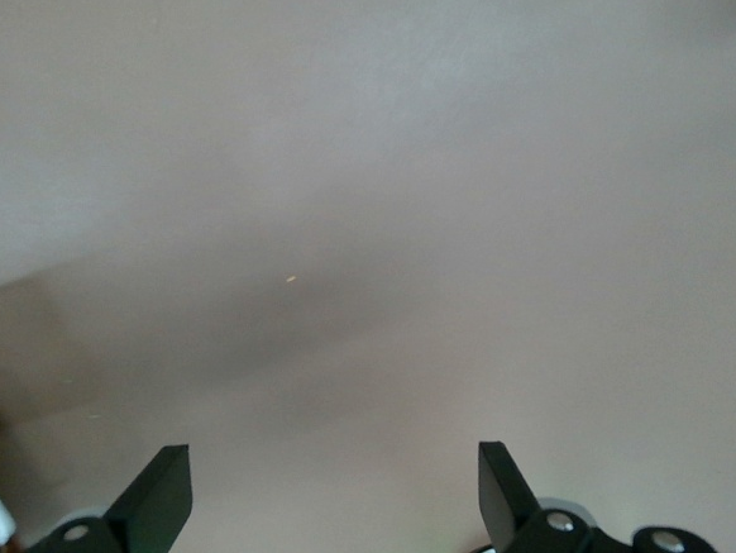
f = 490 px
Query: Depth estimate for pixel (79, 509), please. Use centimeters. Leave out the unit.
Result: 65.7
Query: Tell me if pixel (414, 109) is beyond 96 centimetres from the camera.
Result: Nope
Query: between pixel (505, 540) and pixel (302, 342) which is further from camera
Result: pixel (302, 342)
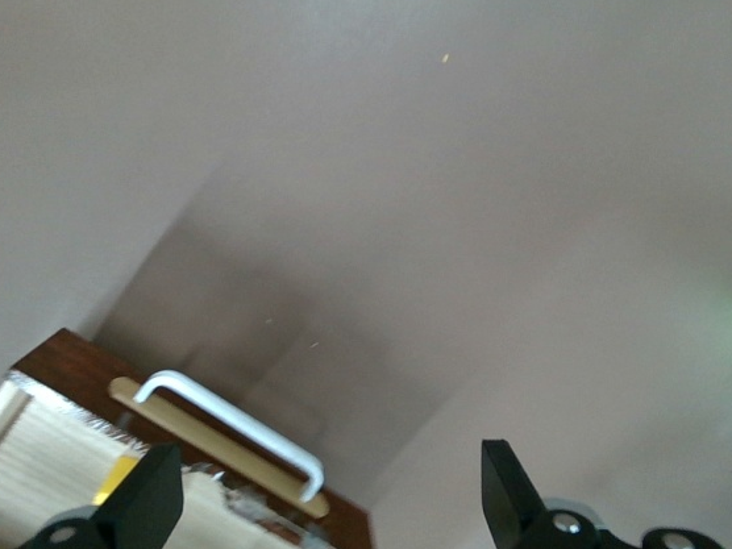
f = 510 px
Query: Depth estimate for pixel (17, 67), please. Use centimeters. Leave out the unit.
Result: 44.8
Query: Tell me if pixel (75, 466) is beyond 100 centimetres from the camera.
Result: Nope
Query: between pixel (378, 499) and pixel (331, 121) which is further from camera
Result: pixel (378, 499)
